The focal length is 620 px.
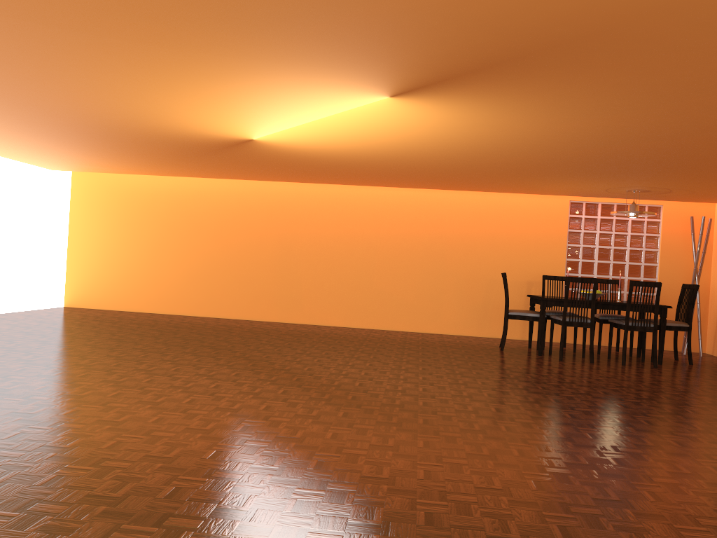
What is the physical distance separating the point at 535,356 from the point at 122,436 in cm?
442

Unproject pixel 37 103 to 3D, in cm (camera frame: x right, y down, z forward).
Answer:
(-211, -109, 407)

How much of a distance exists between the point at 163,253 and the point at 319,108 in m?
4.86

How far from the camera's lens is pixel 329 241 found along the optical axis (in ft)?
25.4

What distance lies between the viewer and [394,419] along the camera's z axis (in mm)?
3212

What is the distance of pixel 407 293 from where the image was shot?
7.66 meters

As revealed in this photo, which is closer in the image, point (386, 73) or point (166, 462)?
point (166, 462)

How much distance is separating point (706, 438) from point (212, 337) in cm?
426

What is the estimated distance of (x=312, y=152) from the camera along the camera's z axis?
5.26 meters

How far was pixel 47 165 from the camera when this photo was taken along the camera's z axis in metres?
7.24

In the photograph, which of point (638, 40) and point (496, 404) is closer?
point (638, 40)

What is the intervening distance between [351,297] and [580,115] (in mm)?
4568

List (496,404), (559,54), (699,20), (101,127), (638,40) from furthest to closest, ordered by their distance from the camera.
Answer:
(101,127) > (496,404) > (559,54) > (638,40) > (699,20)

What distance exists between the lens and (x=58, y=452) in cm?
238

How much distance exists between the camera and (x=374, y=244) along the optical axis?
303 inches

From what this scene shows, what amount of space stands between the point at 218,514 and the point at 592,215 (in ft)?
21.6

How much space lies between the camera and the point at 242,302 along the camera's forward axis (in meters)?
7.87

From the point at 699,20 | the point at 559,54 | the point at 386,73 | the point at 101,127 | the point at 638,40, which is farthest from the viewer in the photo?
the point at 101,127

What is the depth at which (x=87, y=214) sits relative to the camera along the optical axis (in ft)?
26.5

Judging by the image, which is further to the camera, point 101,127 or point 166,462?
point 101,127

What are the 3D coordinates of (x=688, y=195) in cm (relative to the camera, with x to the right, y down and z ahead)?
(343, -76, 645)

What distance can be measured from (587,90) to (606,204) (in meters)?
4.77

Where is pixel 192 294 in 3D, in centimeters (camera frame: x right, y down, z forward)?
(-212, 33, 793)
